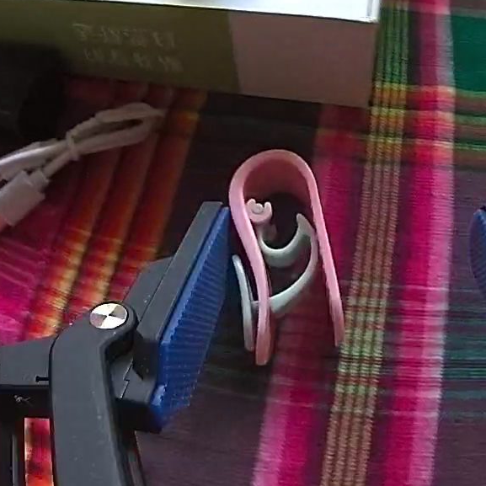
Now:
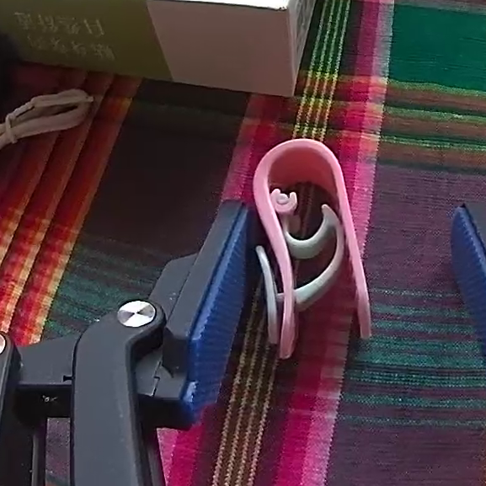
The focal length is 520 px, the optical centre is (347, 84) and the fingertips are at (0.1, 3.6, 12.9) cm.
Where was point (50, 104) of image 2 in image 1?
[114, 119]
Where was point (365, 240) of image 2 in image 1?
[450, 243]
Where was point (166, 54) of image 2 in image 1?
[238, 66]
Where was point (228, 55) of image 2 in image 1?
[299, 66]
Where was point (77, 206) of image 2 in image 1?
[151, 224]
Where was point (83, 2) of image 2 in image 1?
[134, 12]
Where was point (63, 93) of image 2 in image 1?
[126, 107]
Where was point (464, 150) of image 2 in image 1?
out of view
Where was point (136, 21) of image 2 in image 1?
[206, 32]
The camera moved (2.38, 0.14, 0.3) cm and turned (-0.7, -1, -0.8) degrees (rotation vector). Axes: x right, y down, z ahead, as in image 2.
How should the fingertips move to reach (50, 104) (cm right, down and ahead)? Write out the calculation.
Match in image 1: (114, 119)
Lens distortion: too large to triangulate
Depth: about 13.1 cm
Right of the camera: about -8.5 cm
Down from the camera: about 0.6 cm
Offset = (right, down, depth) - fingertips = (-8.5, 0.6, 13.1) - (0.1, 3.6, 12.9) = (-8.6, -3.0, 0.2) cm
Between the fingers? no
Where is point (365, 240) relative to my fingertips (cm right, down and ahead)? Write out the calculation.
Match in image 1: (450, 243)
Lens distortion: small
Corrected for the turn = (450, 243) rotated by (0.7, 1, 0.8) degrees = (457, 238)
Disparity in x = 457 - 365 = 92 px
Pixels from centre = 457 - 347 = 110 px
Depth = (focal length * move right - pixels from centre * move ahead) / disparity = (520 * 2.38 - 110 * 0.3) / 92 = (1237.6 - 33) / 92 = 1204.6 / 92 = 13.1 cm
Right of the camera = (x - centre x) * depth / focal length = (365 - 347) * 13.1 / 520 = 0.5 cm
Down from the camera = (y - centre y) * depth / focal length = (240 - 84) * 13.1 / 520 = 3.9 cm
Offset = (right, down, depth) - fingertips = (0.5, 3.9, 13.1) - (0.1, 3.6, 12.9) = (0.4, 0.3, 0.2) cm
Between the fingers? yes
